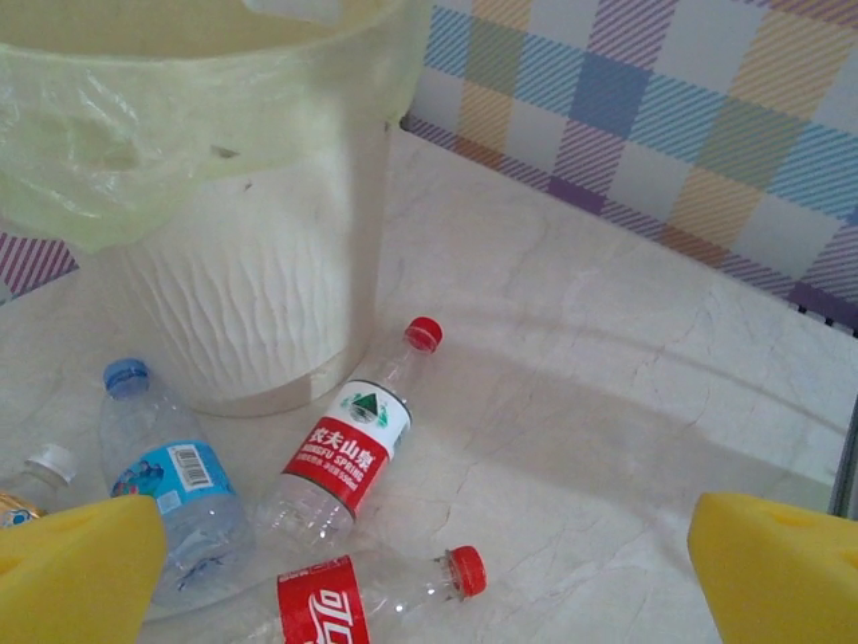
1. Swiping the thin crinkled liner at (174, 148) toward the gripper: right or left, from the camera's view?
right
2. Suppose a calibration error shifted a marker from the red cap at (468, 572) to the thin crinkled liner at (174, 148). In which direction is the shift, right or left?
left
